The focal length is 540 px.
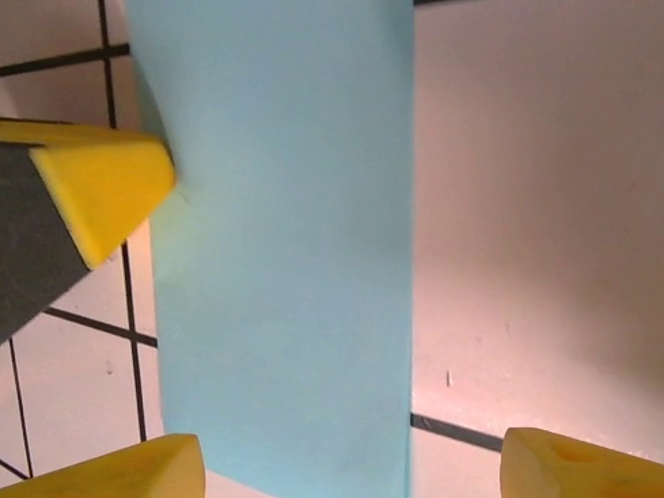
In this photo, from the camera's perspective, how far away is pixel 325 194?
0.140 metres

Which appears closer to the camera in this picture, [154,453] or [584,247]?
[154,453]

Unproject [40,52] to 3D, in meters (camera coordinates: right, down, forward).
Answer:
(-0.110, -0.074, 0.203)

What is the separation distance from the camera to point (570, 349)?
11.1 cm

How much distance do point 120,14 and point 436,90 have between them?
0.114 metres

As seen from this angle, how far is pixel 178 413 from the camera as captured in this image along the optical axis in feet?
0.629

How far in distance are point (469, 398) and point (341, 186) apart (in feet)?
0.198

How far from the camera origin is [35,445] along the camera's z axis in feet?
0.871

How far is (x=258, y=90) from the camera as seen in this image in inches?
5.77

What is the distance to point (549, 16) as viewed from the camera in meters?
0.103

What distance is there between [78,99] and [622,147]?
0.582 feet

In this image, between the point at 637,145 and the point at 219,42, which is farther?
the point at 219,42

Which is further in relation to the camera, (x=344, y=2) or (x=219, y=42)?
(x=219, y=42)

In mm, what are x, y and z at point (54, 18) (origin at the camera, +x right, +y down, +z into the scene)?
(-100, -83, 194)

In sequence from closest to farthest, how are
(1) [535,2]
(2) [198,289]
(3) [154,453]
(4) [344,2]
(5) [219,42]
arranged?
(3) [154,453] → (1) [535,2] → (4) [344,2] → (5) [219,42] → (2) [198,289]

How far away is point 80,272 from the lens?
5.75 inches

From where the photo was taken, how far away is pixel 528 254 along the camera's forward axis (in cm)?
11.2

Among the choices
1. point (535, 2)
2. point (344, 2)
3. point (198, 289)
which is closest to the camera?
point (535, 2)

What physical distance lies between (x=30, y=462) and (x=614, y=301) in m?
0.287

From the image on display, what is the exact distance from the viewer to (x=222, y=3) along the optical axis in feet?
0.488

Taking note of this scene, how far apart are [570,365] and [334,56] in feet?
0.293

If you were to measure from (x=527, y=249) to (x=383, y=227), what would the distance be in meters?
0.035

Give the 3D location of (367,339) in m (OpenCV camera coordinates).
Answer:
(0.009, 0.024, 0.140)
